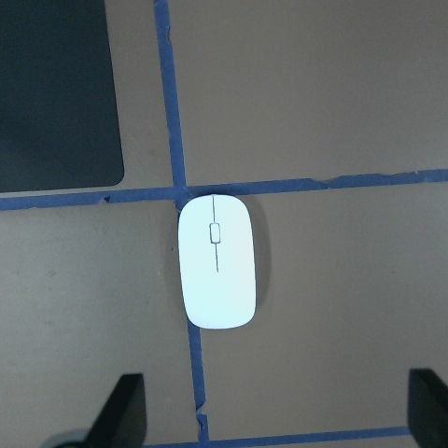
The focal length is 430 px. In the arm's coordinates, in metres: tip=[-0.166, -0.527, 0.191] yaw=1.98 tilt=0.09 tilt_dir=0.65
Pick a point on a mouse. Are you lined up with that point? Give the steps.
Mouse: pixel (216, 246)
Going straight down, the gripper lands at: (251, 248)
Gap right in the picture ≈ -0.028 m
Gap up in the picture ≈ 0.002 m
Picture right, in the arm's axes = (cos(yaw), sin(yaw)) = (cos(1.98), sin(1.98)) = (-0.398, 0.917)
Picture up, in the arm's axes = (-sin(yaw), cos(yaw)) = (-0.917, -0.398)
Move = gap right · picture right + gap up · picture up = -0.028 · (-0.398, 0.917) + 0.002 · (-0.917, -0.398) = (0.009, -0.026) m
Target = tip + move = (-0.166, -0.527) + (0.009, -0.026) = (-0.157, -0.553) m
Distance to move = √(0.009² + (-0.026)²) = 0.028 m
Lined up (within 0.02 m)? 0.028 ≥ 0.02, so no
